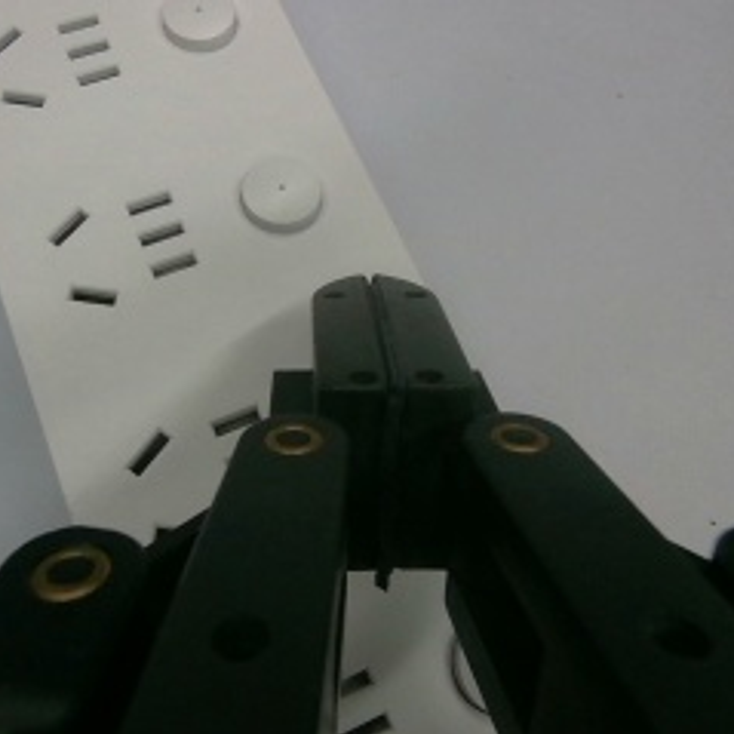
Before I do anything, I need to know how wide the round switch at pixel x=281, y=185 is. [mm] The round switch at pixel x=281, y=185 has a width of 14 mm.
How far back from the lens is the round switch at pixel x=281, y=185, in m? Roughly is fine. In this image, the depth of the round switch at pixel x=281, y=185 is roughly 0.12 m.
